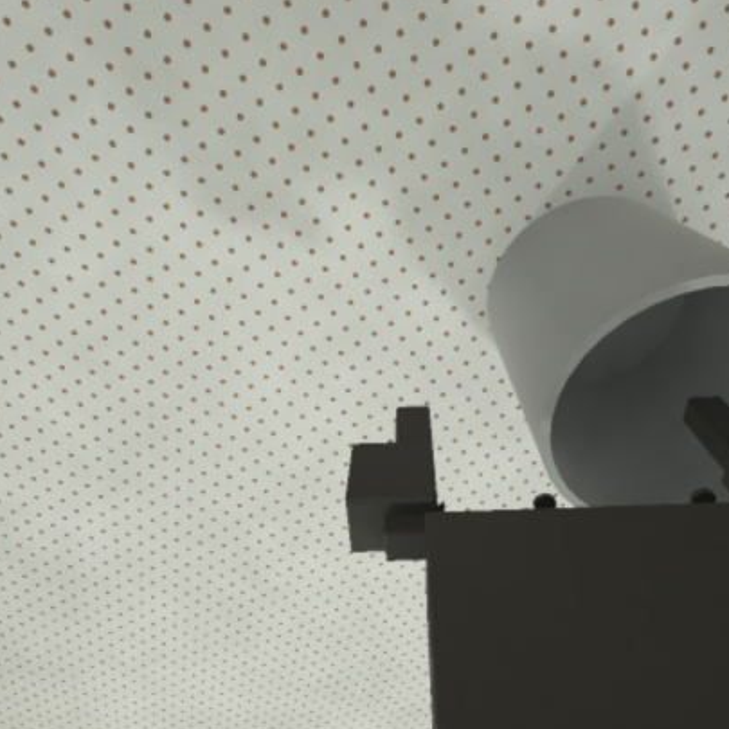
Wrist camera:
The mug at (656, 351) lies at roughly 220 mm from the camera.
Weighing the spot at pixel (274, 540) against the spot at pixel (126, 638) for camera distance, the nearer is the spot at pixel (274, 540).
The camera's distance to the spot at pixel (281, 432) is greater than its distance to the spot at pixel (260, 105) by 72 mm.
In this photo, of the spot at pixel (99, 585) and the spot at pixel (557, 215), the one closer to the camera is the spot at pixel (557, 215).
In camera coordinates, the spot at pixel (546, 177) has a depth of 191 mm.
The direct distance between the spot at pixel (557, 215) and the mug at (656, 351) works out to 81 mm.
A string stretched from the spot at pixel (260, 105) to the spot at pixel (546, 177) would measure 108 mm.
